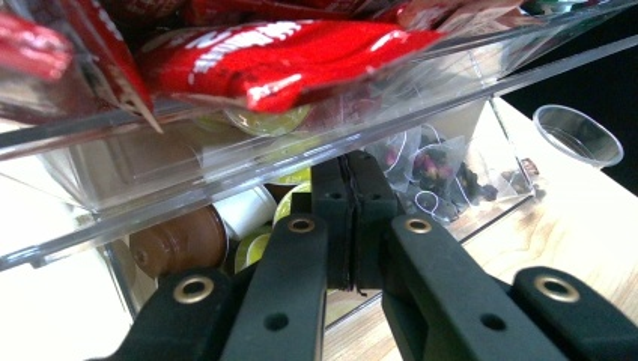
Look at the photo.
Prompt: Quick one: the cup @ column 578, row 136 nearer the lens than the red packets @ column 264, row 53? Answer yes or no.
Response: No.

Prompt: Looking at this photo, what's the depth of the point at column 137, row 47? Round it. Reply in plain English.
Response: Approximately 6 cm.

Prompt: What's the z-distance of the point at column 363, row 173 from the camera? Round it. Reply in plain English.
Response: It's 10 cm away.

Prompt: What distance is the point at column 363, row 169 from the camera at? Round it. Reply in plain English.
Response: I'd estimate 10 cm.

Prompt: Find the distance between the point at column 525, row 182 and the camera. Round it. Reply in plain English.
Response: The point at column 525, row 182 sits about 24 cm away.

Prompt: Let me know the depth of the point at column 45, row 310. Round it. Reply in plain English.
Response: Around 21 cm.

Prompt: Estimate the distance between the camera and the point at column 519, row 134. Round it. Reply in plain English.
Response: Roughly 41 cm from the viewpoint.

